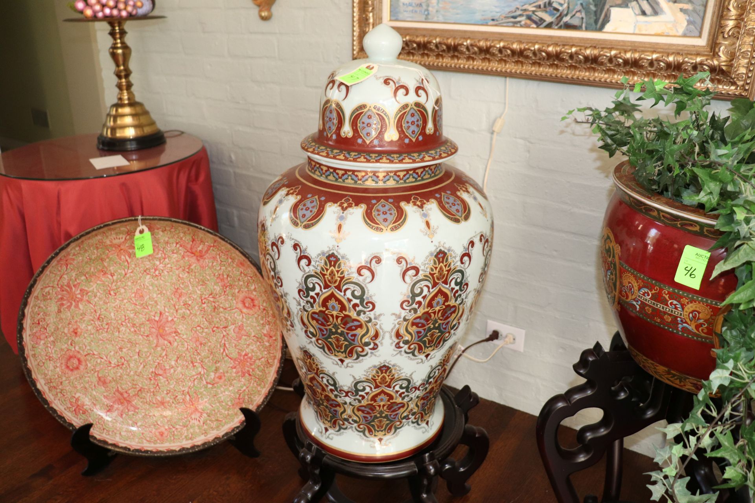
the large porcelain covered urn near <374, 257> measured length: 0.77m
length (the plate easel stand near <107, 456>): 0.40m
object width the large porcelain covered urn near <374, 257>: 0.40m
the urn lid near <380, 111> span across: 0.27m
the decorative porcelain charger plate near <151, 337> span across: 0.53m
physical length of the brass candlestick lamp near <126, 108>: 0.33m
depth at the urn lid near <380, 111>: 1.62m
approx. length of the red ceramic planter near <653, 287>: 0.37m
